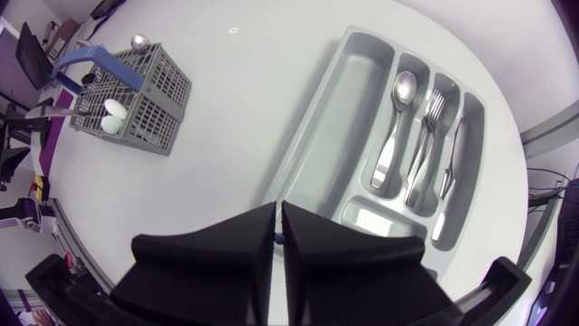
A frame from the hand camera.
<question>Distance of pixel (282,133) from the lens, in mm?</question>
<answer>roughly 300 mm</answer>
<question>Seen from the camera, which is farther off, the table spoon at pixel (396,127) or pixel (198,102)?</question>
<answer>pixel (198,102)</answer>
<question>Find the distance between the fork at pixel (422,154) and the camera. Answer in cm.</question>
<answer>roughly 26.0 cm</answer>
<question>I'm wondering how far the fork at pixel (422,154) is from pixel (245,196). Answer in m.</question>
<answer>roughly 0.274 m</answer>
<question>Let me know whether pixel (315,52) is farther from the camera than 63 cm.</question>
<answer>no</answer>
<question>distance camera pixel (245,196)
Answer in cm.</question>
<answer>roughly 28.5 cm</answer>
